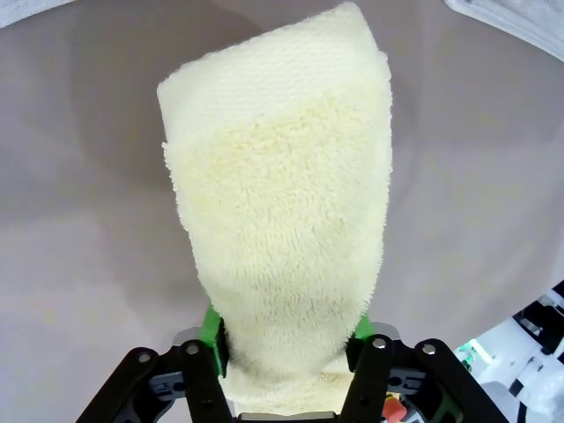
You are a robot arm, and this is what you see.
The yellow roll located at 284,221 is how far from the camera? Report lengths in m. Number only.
0.096
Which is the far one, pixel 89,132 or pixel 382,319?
pixel 382,319
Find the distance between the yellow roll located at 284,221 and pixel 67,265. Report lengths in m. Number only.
0.126
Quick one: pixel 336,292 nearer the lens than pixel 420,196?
Yep.
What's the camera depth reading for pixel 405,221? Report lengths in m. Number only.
0.199
